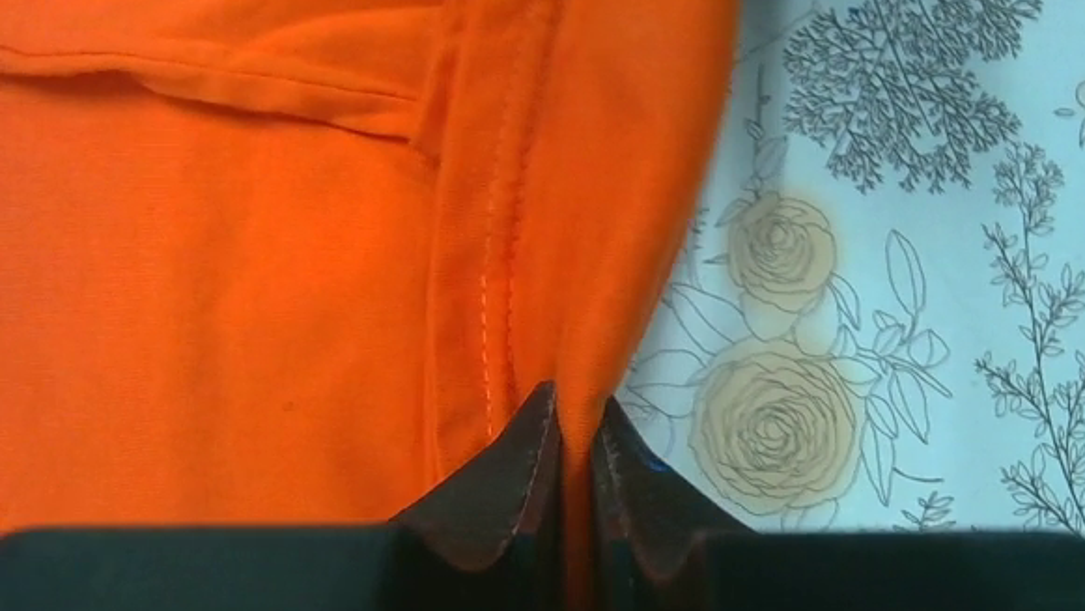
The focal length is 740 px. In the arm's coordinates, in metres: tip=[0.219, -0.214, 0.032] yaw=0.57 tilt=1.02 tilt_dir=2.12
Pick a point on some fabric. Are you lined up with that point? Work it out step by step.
Fabric: pixel (359, 135)
Spot straight below the gripper: (576, 403)
Gap right in the picture ≈ -0.049 m
Gap up in the picture ≈ 0.059 m
Picture right, in the arm's axes = (cos(yaw), sin(yaw)) = (cos(0.57), sin(0.57)) = (0.842, 0.540)
Picture up, in the arm's axes = (-sin(yaw), cos(yaw)) = (-0.540, 0.842)
Move = gap right · picture right + gap up · picture up = -0.049 · (0.842, 0.540) + 0.059 · (-0.540, 0.842) = (-0.073, 0.023) m
Target = tip + move = (0.219, -0.214) + (-0.073, 0.023) = (0.146, -0.191) m
Distance to move = √((-0.073)² + 0.023²) = 0.077 m
Lined up (within 0.02 m)? 0.077 ≥ 0.02, so no
